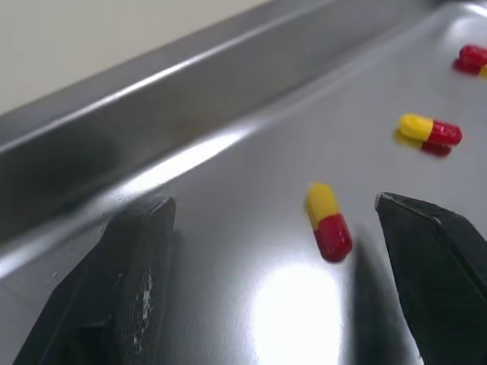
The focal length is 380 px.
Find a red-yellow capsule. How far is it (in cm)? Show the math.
Pixel: (333, 236)
Endpoints: (313, 183), (341, 259)
Size in pixels = sqrt((341 - 313)^2 + (259 - 183)^2) = 81 px
Actual size ≈ 2.3 cm
Distance from the camera = focal length * actual size / size in pixels = 380 * 2.3 / 81 = 10.8 cm
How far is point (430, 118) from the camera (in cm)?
13.7
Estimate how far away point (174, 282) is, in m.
0.099
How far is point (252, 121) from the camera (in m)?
0.131
